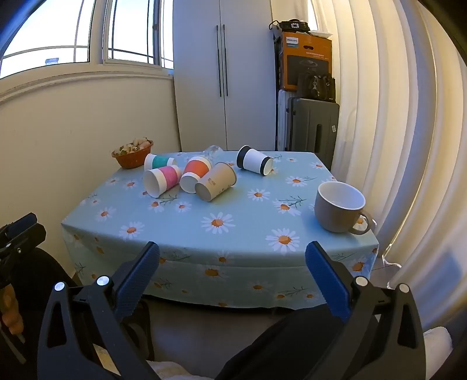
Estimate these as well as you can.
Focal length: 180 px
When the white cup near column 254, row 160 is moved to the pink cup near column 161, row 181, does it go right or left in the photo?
left
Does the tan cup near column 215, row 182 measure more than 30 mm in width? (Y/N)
Y
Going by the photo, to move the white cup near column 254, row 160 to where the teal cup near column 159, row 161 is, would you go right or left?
left
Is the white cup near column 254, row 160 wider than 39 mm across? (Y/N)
Y
